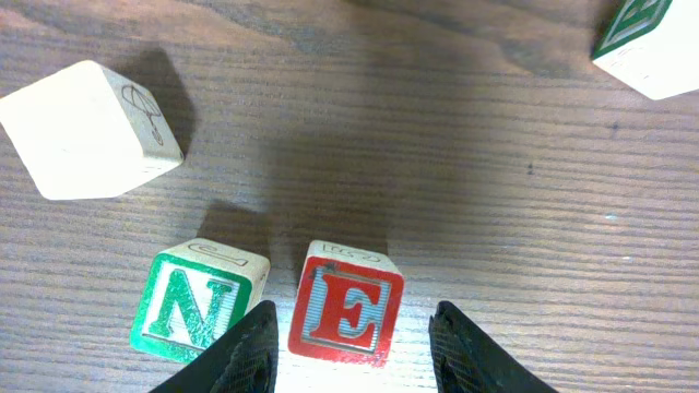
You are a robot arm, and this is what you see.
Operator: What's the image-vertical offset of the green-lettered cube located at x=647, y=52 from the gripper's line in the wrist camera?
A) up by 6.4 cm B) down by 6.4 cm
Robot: A)
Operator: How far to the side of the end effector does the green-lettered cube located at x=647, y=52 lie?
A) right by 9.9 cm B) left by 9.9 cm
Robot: A)
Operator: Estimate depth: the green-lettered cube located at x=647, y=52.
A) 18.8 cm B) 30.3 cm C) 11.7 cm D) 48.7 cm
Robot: C)
